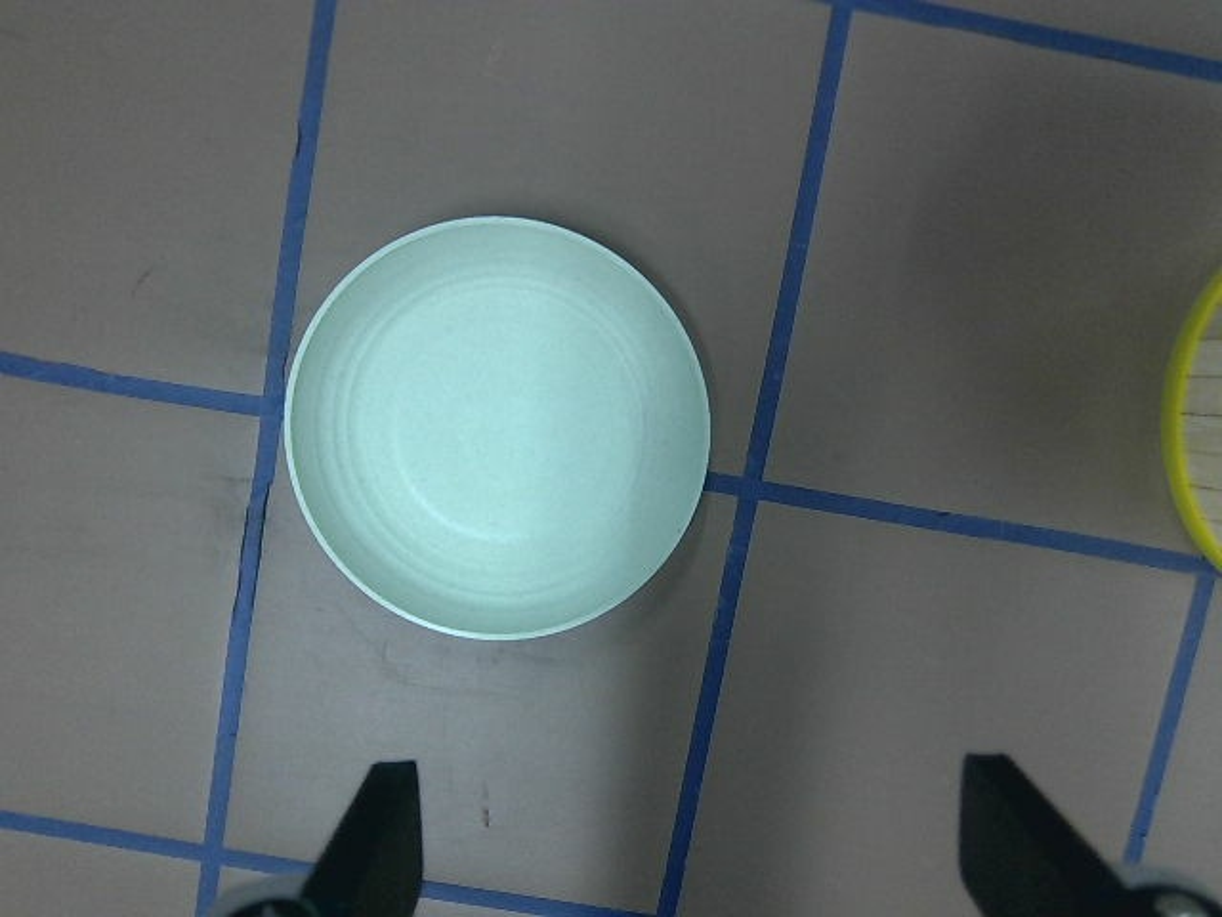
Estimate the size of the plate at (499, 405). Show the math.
True size ≈ 20.1 cm
Opposite edges: (286, 414), (709, 442)
Apparent size = √((709 − 286)² + (442 − 414)²) = 424 px
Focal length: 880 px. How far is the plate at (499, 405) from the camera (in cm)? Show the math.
Distance = focal length × true size / apparent size = 880 × 20.1 / 424 = 41.7 cm
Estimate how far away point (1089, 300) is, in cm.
44.0
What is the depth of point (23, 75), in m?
0.42
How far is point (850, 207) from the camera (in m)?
0.43
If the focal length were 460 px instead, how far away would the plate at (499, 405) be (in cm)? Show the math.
Distance = focal length × true size / apparent size = 460 × 20.1 / 424 = 21.8 cm
